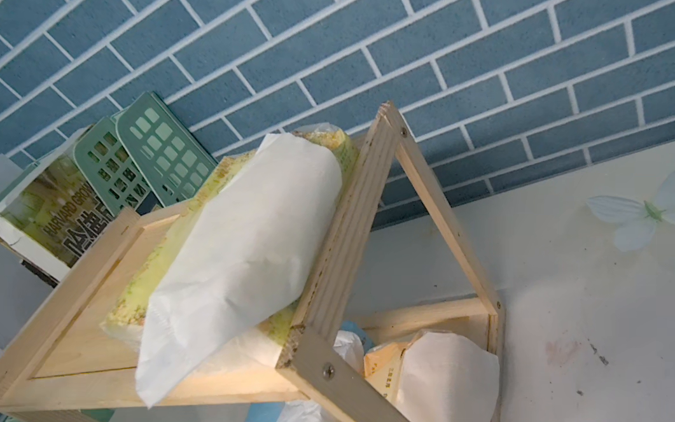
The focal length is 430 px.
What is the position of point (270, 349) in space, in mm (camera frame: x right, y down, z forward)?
(-27, 56, 188)

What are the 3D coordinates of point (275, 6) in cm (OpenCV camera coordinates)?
(-5.9, -19.9, 48.9)

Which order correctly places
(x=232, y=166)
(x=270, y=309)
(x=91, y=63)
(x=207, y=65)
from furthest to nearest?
(x=91, y=63) → (x=207, y=65) → (x=232, y=166) → (x=270, y=309)

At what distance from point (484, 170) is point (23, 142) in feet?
2.245

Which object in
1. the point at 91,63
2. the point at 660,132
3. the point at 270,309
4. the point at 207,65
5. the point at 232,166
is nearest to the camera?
the point at 270,309

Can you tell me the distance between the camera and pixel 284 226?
7.90 inches

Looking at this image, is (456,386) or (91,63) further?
(91,63)

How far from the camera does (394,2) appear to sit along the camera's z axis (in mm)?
445

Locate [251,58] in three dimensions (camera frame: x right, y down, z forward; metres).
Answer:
(-0.093, -0.162, 0.538)

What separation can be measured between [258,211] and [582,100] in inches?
15.83

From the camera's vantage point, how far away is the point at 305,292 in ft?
0.648

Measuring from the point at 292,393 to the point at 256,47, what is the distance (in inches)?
16.71

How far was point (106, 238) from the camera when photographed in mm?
442

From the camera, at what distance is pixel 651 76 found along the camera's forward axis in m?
0.405

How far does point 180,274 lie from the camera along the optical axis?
7.88 inches

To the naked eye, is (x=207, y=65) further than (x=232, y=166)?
Yes

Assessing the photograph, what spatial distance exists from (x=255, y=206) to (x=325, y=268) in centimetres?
4.3

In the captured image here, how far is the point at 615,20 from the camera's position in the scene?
0.387 m

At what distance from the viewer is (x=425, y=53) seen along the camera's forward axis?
18.41 inches

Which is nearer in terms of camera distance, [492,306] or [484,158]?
[492,306]

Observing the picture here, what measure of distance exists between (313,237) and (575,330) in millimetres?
272

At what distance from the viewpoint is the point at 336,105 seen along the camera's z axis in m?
0.546

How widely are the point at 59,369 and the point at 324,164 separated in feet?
0.855
